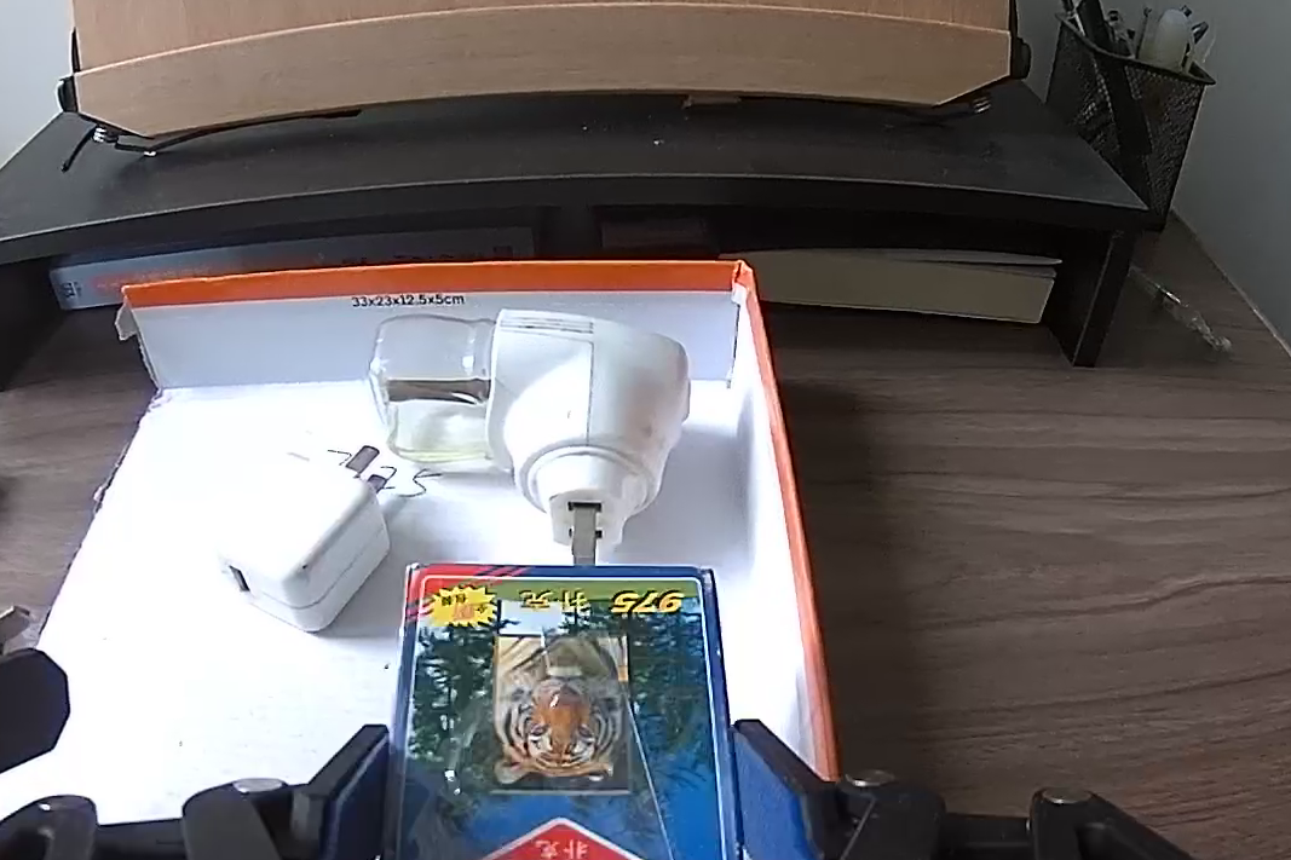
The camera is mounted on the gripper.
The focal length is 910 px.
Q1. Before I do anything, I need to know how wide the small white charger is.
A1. About 1.9 inches, judging by the image.

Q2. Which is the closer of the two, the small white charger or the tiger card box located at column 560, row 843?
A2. The tiger card box is closest.

